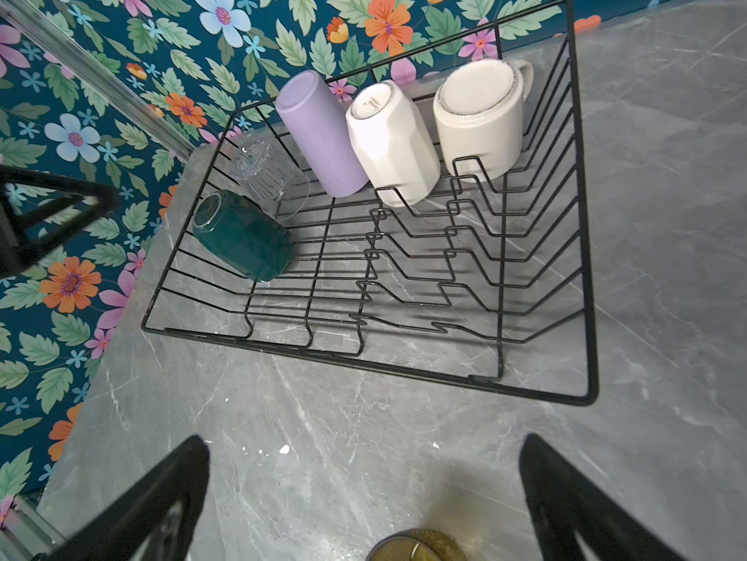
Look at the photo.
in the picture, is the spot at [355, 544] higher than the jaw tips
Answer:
No.
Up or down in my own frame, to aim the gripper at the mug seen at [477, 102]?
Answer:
Up.
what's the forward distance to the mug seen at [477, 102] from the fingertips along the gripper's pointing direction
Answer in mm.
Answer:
262 millimetres.
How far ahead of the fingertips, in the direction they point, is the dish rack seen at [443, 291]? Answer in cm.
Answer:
24.2 centimetres.
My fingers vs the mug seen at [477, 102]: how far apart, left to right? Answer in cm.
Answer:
11.1 centimetres to the right.
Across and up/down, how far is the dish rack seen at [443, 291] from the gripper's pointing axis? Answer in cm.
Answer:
9.7 centimetres to the right, 8.4 centimetres down.
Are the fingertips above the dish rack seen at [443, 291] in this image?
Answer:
No.
